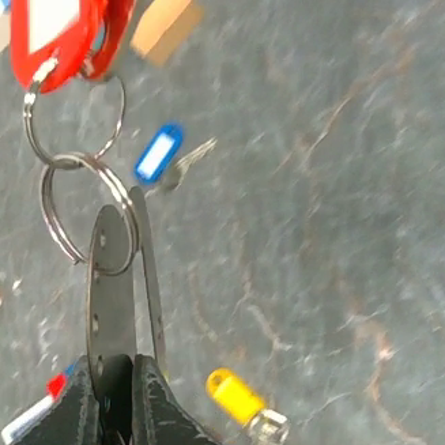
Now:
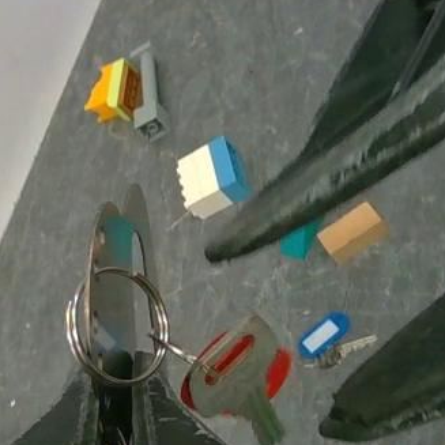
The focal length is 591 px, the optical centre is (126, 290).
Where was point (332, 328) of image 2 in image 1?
[167, 143]
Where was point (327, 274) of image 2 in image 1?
[148, 82]
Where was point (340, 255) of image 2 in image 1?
[157, 54]
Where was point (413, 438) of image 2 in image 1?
[272, 243]
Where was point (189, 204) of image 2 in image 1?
out of view
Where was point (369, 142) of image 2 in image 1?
moved
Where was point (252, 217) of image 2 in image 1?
moved
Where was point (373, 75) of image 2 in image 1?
moved
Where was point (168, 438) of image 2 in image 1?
on the gripper
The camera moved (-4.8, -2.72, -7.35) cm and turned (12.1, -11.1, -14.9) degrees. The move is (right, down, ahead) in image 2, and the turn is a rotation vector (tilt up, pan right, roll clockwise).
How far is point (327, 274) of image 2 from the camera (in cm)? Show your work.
Same point in image 1: (148, 82)
Lens distortion: small
Corrected for the turn = (148, 82) rotated by (-12.1, 11.1, 14.9) degrees = (297, 236)
Shift in y = 236 − 274 = -38 px
Pixels from centre = 236 − 290 = -54 px
Depth = (focal length × move down − pixels from centre × move ahead) / shift = (591 × (-2.72) − (-54) × (-7.35)) / (-38) = (-1607.52 − 396.9) / (-38) = -2004.42 / (-38) = 52.7 cm
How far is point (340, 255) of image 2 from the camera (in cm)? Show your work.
Same point in image 1: (157, 54)
Lens distortion: small
Corrected for the turn = (157, 54) rotated by (-12.1, 11.1, 14.9) degrees = (312, 212)
Shift in y = 212 − 255 = -43 px
Pixels from centre = 212 − 290 = -78 px
Depth = (focal length × move down − pixels from centre × move ahead) / shift = (591 × (-2.72) − (-78) × (-7.35)) / (-43) = (-1607.52 − 573.3) / (-43) = -2180.82 / (-43) = 50.7 cm
